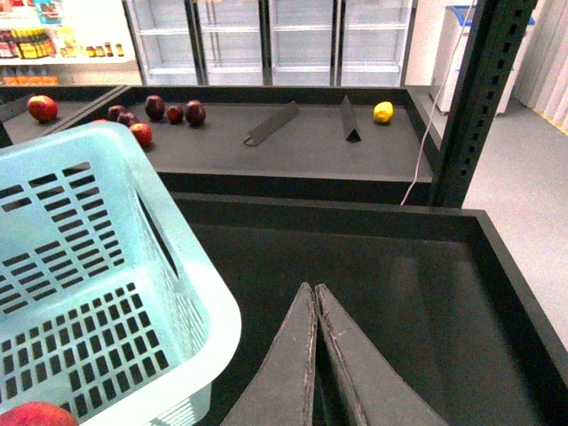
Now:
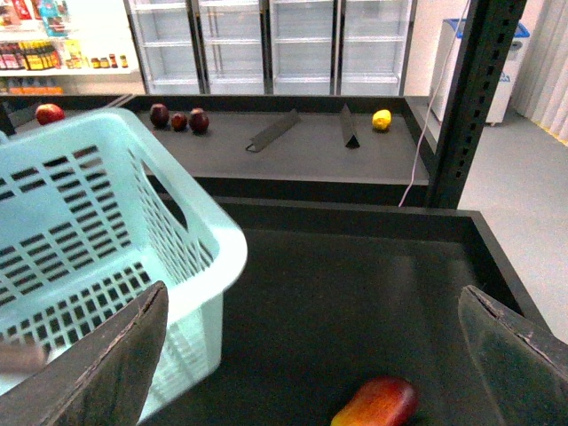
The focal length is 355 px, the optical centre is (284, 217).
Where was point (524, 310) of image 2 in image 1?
[532, 317]
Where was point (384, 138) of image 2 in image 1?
[386, 131]
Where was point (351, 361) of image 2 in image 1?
hidden
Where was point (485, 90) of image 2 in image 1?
[493, 86]
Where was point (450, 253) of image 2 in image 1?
[454, 254]
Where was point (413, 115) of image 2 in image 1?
[415, 107]
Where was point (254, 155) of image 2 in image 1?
[252, 150]
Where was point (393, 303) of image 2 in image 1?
[396, 308]
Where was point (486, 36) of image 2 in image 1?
[497, 28]
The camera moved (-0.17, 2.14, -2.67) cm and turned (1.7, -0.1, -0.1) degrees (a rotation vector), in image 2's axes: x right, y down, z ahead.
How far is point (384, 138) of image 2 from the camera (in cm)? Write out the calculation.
In image 1: (386, 131)
Lens distortion: small
Without the rotation = (386, 131) rotated by (-1.7, 0.1, 0.1) degrees = (386, 142)
Parallax in y = 142 - 138 = 4 px, too small to triangulate
Estimated depth ≈ 126.8 cm
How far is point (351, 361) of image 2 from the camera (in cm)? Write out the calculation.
In image 1: hidden, so can't triangulate
Estimated depth ≈ 53.9 cm
